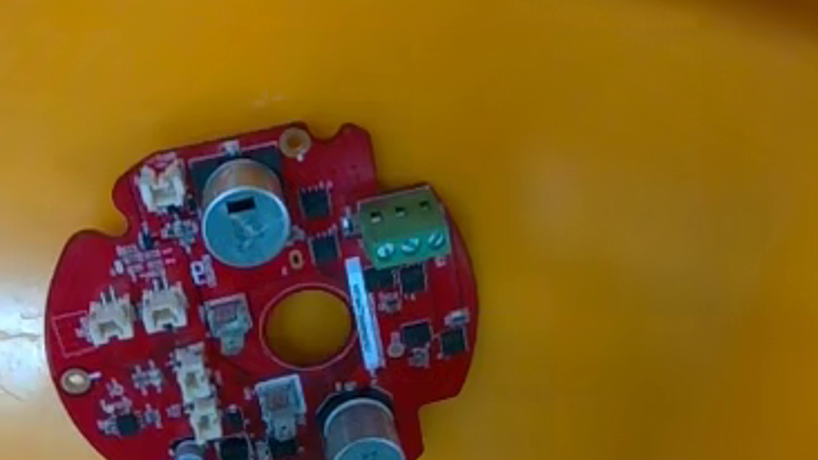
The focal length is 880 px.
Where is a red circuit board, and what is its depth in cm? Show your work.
Location: (130, 403)
Edges: (49, 365), (470, 272)
Size in the image = sqrt((470 - 49)^2 + (365 - 272)^2) = 431 px
Actual size: about 9.1 cm
Distance from the camera = focal length * actual size / size in the image = 880 * 9.1 / 431 = 18.6 cm
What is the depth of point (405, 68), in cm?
17.5
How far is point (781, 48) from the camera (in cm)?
17.3
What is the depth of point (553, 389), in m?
0.204
